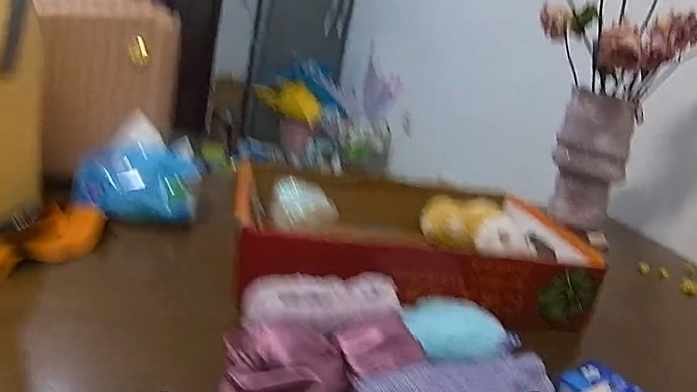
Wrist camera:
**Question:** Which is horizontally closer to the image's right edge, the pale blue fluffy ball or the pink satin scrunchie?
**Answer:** The pale blue fluffy ball.

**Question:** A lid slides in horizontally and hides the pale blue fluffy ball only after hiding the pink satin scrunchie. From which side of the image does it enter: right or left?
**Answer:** Left.

